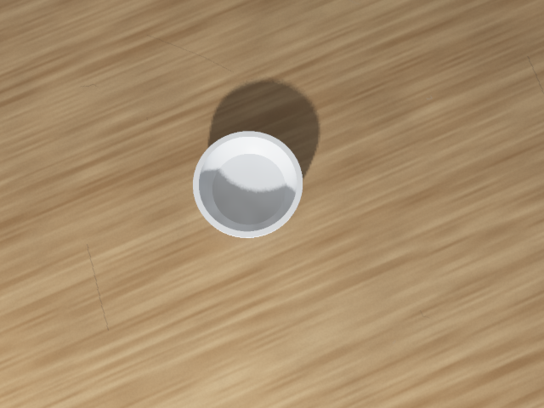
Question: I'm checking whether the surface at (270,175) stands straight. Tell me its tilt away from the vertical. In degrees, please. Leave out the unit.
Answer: 90

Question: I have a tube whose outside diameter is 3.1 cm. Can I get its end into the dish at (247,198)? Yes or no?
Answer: yes

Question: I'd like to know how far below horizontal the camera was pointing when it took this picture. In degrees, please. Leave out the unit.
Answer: 76

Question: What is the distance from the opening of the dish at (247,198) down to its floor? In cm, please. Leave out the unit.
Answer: 1.0

